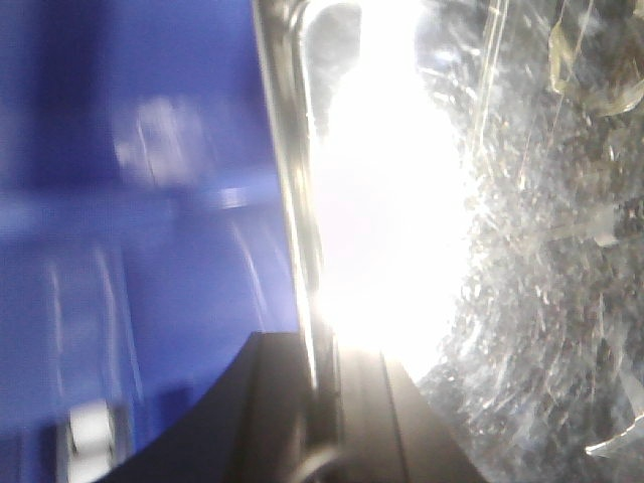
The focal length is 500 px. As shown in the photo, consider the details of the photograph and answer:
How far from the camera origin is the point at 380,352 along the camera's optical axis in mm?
97

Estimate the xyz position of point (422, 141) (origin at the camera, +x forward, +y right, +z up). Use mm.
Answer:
(166, 37, 26)

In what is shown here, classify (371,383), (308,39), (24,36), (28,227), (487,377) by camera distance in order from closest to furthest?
(371,383), (308,39), (487,377), (28,227), (24,36)

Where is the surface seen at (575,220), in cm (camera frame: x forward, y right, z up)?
(20.4, 10.8, 0.0)

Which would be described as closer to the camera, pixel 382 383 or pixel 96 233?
pixel 382 383

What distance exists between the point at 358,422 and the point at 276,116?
0.319 ft

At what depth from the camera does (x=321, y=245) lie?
0.400 feet

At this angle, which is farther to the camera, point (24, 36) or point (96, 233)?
point (24, 36)

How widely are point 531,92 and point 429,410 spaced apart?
0.469 feet

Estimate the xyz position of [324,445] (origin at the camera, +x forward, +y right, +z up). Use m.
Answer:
(0.079, 0.002, -0.036)

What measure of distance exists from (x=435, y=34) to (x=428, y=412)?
0.118m

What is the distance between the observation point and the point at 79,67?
0.459 m

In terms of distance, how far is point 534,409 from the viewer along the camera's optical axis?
214mm

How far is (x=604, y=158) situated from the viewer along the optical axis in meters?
0.209

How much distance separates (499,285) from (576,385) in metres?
0.069

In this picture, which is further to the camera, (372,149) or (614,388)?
(614,388)

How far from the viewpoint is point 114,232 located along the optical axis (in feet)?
0.989

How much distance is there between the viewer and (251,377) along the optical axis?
8.9 centimetres

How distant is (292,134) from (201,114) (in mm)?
410

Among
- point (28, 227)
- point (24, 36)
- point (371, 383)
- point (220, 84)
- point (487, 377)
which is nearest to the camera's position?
point (371, 383)

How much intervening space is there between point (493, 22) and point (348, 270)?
0.096m

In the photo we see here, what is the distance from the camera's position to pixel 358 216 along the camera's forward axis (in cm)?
15.9

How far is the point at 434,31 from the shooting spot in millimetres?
156
